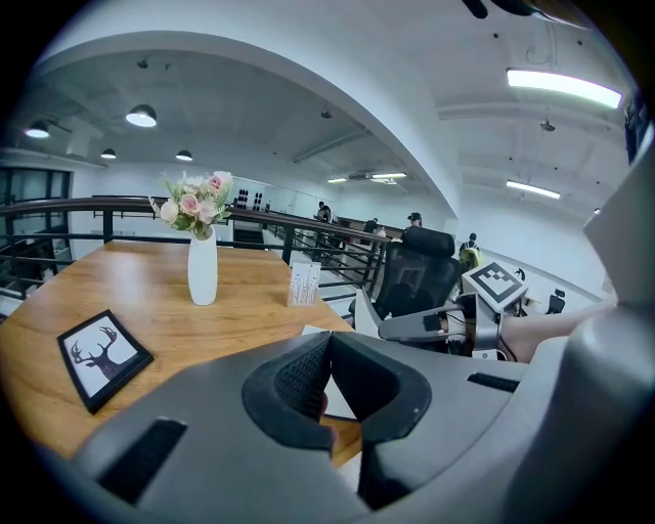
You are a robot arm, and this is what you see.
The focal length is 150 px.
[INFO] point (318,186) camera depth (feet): 18.0
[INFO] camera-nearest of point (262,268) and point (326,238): point (262,268)
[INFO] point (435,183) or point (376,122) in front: point (376,122)
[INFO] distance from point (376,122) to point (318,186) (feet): 14.9
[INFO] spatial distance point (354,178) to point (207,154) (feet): 16.1
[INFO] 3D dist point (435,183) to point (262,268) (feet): 9.8
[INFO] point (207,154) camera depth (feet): 11.5
